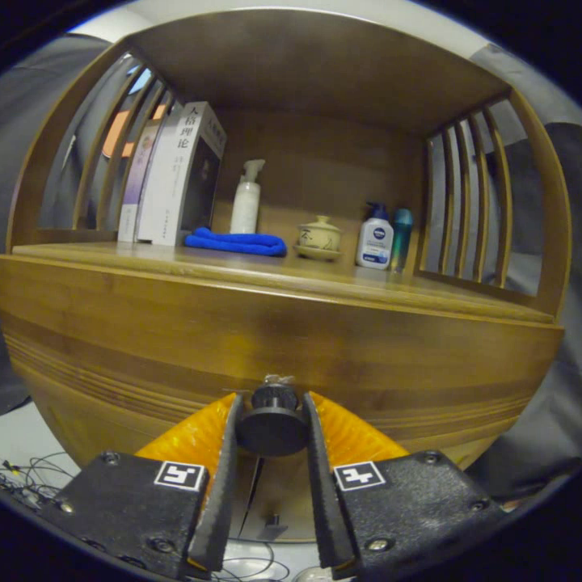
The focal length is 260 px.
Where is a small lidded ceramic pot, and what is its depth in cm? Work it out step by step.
Location: (318, 237)
Endpoints: (298, 235), (340, 239)
Size in the image = sqrt((340 - 298)^2 + (239 - 235)^2) = 42 px
Physical size: about 7.1 cm
Distance from the camera = focal length * physical size / size in the image = 260 * 7.1 / 42 = 44.0 cm
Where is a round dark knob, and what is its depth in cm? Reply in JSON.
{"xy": [272, 424], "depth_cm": 10.0}
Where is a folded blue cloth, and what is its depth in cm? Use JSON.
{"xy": [237, 242], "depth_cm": 34.7}
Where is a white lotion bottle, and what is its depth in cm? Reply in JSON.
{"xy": [375, 238], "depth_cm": 44.5}
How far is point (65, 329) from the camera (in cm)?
13.6
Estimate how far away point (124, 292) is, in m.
0.130
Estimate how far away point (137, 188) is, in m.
0.317
